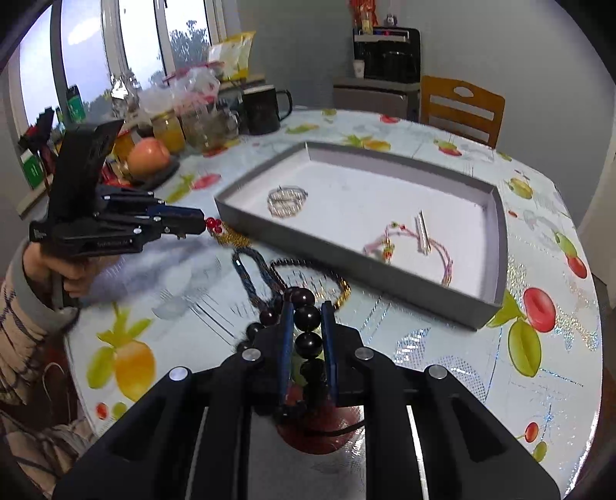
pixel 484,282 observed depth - 167 millimetres
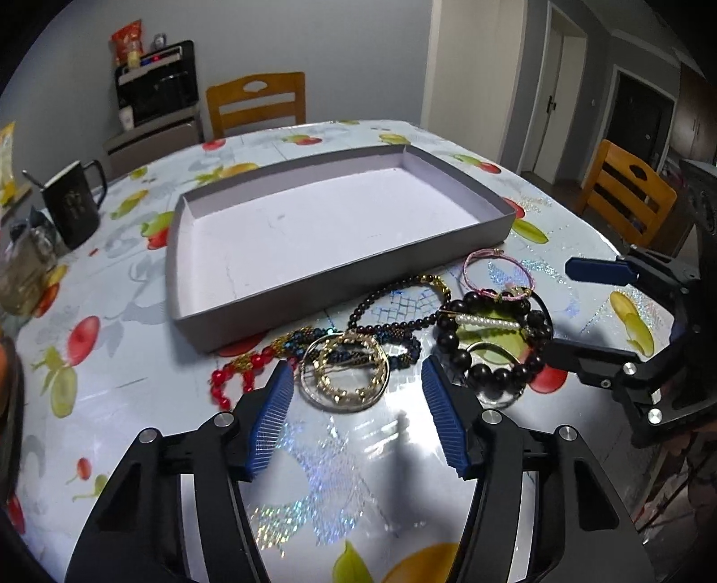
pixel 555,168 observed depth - 2369 millimetres
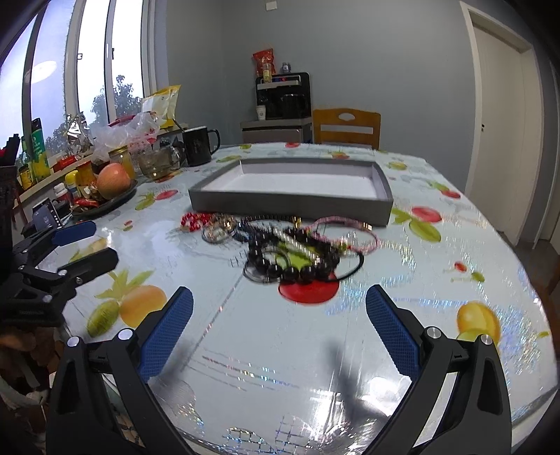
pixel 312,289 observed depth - 177 millimetres
